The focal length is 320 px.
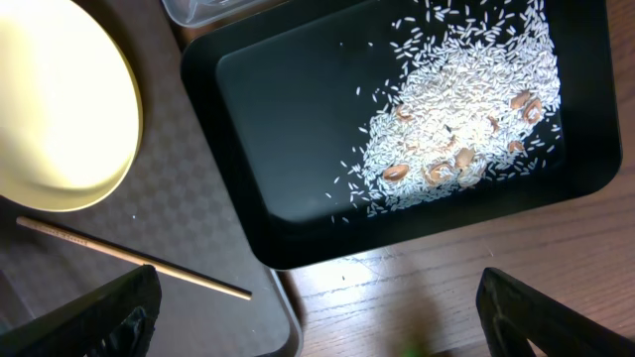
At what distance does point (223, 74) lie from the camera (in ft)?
0.856

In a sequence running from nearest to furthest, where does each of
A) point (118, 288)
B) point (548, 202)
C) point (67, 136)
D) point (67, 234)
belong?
point (118, 288)
point (548, 202)
point (67, 136)
point (67, 234)

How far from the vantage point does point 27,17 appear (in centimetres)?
26.1

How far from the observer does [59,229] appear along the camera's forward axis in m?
0.314

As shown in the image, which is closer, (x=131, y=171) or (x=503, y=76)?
(x=503, y=76)

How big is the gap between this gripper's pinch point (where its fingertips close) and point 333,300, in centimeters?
23.5

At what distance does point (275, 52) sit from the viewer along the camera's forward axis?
253 millimetres

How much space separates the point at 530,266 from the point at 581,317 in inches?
10.46

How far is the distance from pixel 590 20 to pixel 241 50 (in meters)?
0.243

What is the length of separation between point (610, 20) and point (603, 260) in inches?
7.68

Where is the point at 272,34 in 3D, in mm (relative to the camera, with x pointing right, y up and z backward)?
(-33, 110, -247)

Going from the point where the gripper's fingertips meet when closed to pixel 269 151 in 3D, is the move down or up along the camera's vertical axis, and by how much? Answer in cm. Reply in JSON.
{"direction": "up", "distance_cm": 5.7}

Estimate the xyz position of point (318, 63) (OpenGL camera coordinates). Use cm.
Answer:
(0.3, 8.9, -25.3)

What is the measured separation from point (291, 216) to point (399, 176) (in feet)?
0.331

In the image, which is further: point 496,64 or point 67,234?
point 67,234

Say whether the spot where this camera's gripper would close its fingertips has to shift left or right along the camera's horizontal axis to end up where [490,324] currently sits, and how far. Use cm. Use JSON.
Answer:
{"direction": "right", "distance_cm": 4.9}

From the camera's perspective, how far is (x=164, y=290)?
32.3 centimetres

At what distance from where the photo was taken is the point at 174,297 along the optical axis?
0.324 metres

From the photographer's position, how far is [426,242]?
0.288 meters

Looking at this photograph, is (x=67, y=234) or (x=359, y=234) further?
(x=67, y=234)

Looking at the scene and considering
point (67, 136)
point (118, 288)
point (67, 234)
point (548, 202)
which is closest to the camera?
point (118, 288)

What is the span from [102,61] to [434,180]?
29.4cm

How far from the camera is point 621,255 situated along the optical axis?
275mm

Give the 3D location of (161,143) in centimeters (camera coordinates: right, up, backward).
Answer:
(-13.5, 3.0, -28.2)

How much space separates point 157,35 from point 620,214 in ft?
1.340

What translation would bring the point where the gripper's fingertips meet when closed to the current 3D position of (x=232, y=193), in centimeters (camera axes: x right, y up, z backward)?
(-6.6, 2.1, -16.4)

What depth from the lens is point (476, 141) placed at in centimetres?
25.5
